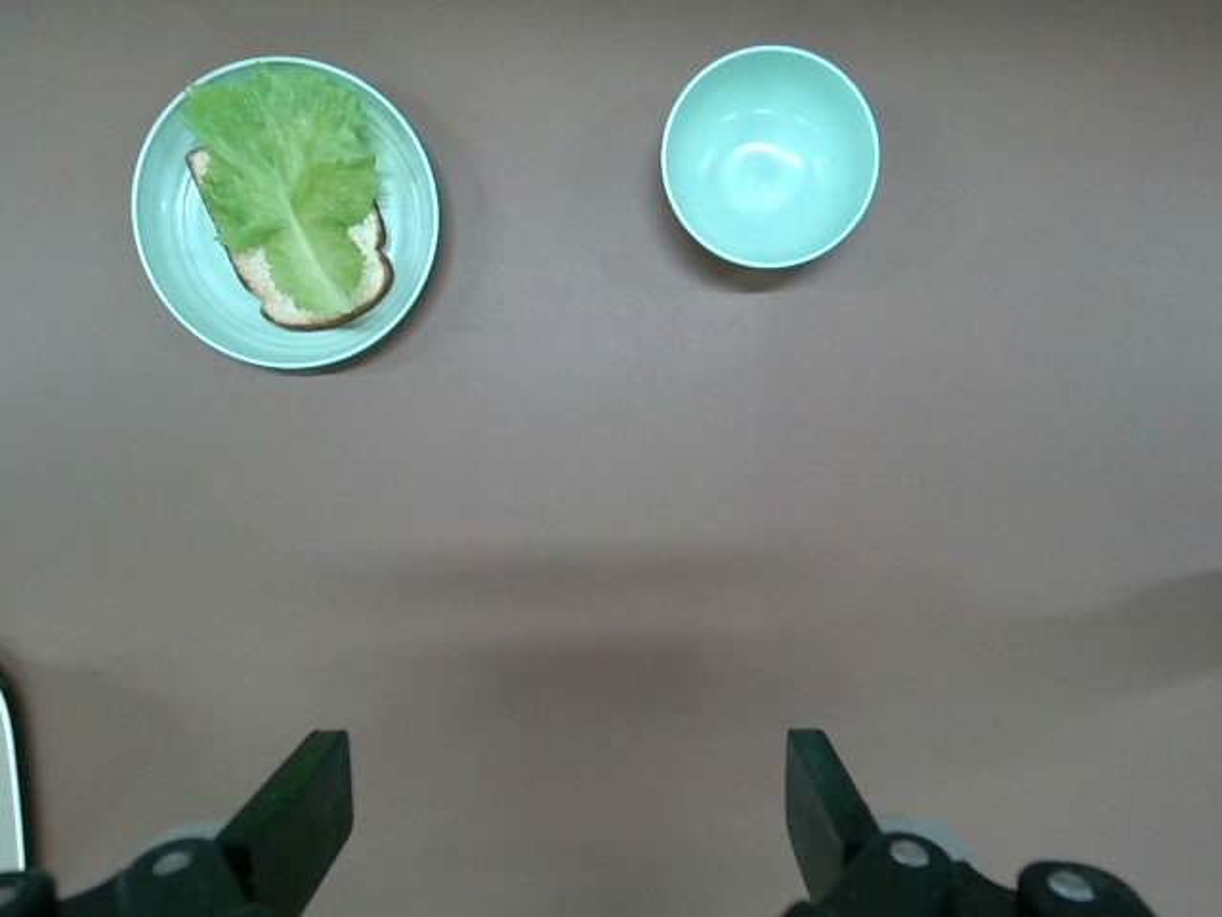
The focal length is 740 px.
how far away is the green bowl at (768, 151) from the green plate at (172, 270)
[inches] Just the number.
16.0
is the green bowl thinner than 3 inches across
No
Camera-to-green plate range? [inches] Just the number.
19.3
